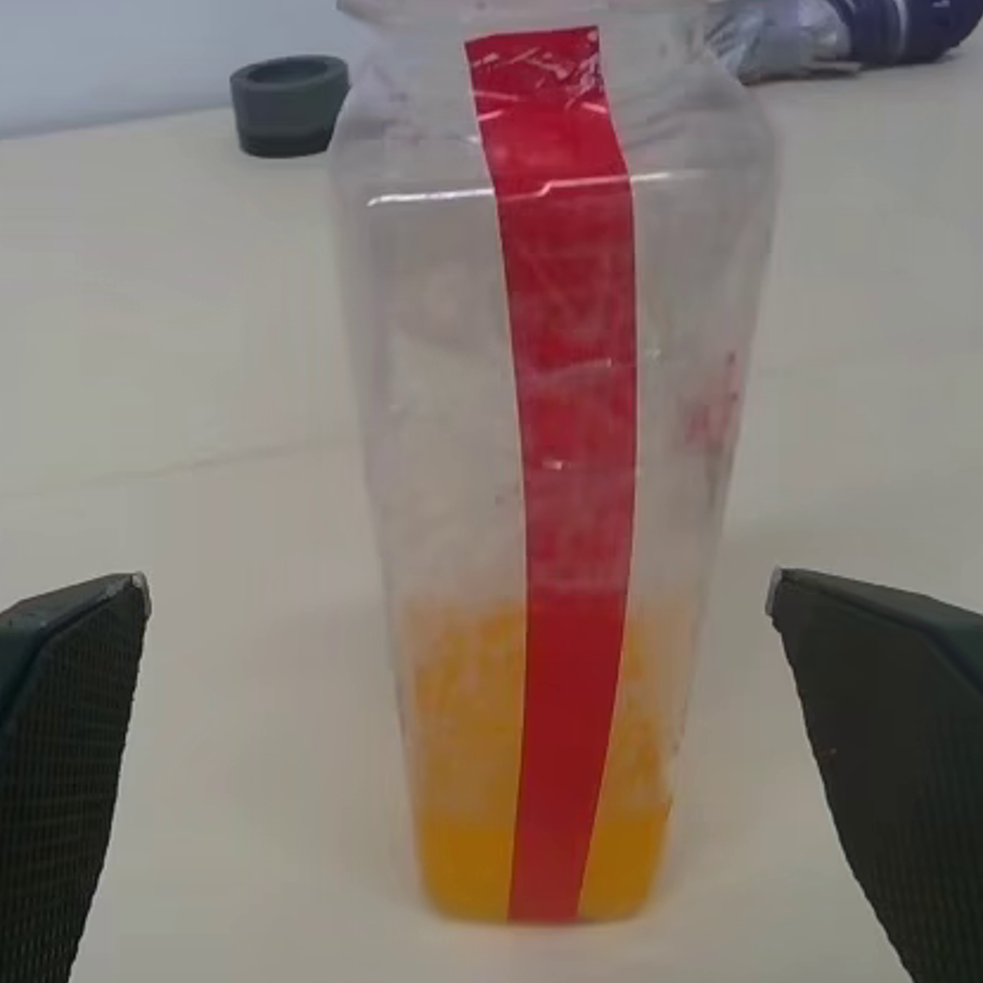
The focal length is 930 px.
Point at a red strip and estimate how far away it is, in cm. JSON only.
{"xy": [557, 164], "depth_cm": 9.3}
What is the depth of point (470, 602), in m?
0.118
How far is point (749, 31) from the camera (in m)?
0.466
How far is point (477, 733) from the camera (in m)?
0.131
